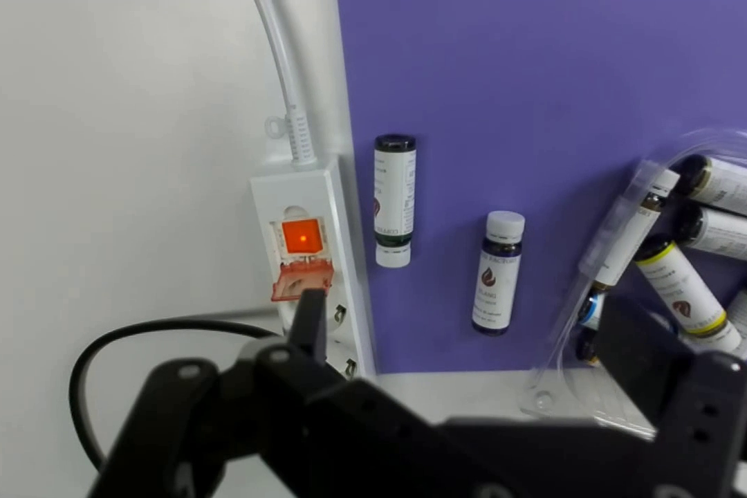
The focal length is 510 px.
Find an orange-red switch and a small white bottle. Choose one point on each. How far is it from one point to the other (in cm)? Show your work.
Orange-red switch: at (301, 230), depth ≈ 29.6 cm
Small white bottle: at (501, 246), depth ≈ 30.3 cm
Offset in the image plane ≈ 11.9 cm
Depth offset = 30.3 - 29.6 = 0.7 cm
Straight-line distance = sqrt(offset in the image plane^2 + depth offset^2) = sqrt(11.9^2 + 0.7^2) = 11.9 cm
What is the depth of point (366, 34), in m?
0.283
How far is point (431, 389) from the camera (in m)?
0.378
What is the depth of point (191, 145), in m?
0.320
